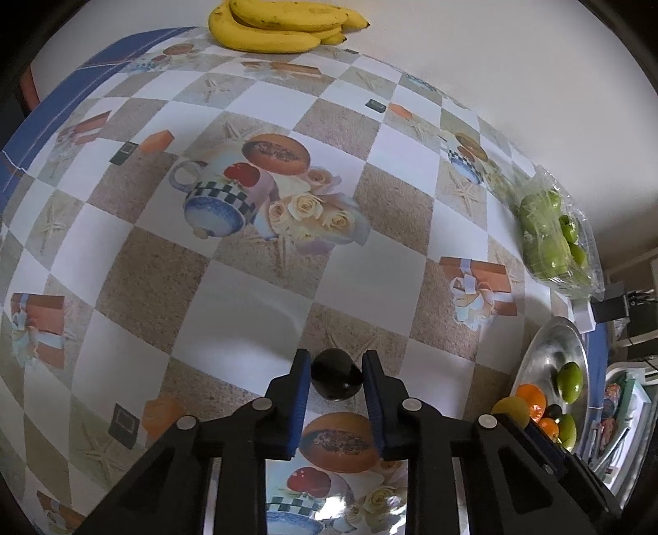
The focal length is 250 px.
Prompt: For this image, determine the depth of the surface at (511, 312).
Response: about 19.5 cm

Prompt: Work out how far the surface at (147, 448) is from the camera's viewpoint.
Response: about 9.6 cm

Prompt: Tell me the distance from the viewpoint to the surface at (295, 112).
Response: about 18.2 cm

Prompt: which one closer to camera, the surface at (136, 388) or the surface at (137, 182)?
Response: the surface at (136, 388)

